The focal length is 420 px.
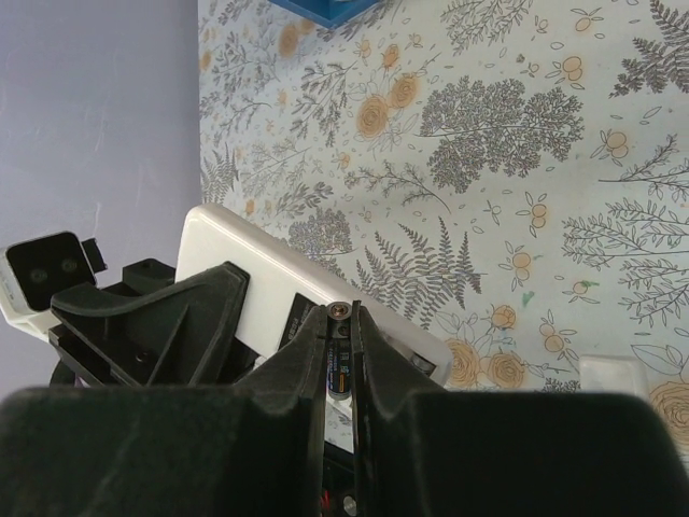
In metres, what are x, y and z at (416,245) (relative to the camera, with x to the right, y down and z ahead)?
(0.062, -0.016, 0.367)

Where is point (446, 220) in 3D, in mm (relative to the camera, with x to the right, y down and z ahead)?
(82, -35, 345)

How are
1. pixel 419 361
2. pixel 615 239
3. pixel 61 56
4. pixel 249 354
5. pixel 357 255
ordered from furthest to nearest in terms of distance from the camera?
1. pixel 61 56
2. pixel 357 255
3. pixel 615 239
4. pixel 249 354
5. pixel 419 361

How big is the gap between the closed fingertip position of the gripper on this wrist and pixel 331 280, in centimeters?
2.8

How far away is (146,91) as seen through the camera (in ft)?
2.147

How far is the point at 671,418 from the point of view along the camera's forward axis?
23.9 centimetres

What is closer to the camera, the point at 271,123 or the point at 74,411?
the point at 74,411

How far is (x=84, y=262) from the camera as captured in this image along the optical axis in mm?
267

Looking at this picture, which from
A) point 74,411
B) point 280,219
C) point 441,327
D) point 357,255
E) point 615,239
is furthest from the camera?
point 280,219

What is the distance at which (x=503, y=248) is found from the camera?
1.016ft

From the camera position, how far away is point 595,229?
265mm

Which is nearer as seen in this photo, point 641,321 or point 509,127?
point 641,321

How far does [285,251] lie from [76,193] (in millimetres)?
547

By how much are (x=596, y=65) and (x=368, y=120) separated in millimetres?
197

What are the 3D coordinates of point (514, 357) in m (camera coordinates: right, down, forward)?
(0.123, 0.068, 0.305)

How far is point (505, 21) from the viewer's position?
0.304 meters

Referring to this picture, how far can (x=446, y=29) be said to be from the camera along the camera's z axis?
1.115 ft

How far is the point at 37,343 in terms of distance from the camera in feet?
1.824

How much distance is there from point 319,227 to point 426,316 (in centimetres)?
16.4

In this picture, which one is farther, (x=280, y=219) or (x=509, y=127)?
(x=280, y=219)

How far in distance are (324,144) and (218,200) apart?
251 mm

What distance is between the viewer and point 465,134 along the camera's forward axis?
0.330 m

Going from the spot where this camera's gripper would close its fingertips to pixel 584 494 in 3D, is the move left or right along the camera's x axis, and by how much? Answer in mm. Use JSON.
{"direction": "right", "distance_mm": 18}

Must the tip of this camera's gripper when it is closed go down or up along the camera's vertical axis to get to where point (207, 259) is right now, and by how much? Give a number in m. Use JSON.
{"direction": "up", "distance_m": 0.021}

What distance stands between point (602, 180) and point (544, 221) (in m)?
0.043

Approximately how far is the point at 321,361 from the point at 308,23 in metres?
0.473

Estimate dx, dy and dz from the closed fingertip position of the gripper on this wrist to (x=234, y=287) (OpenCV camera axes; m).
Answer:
(-0.046, -0.009, 0.031)
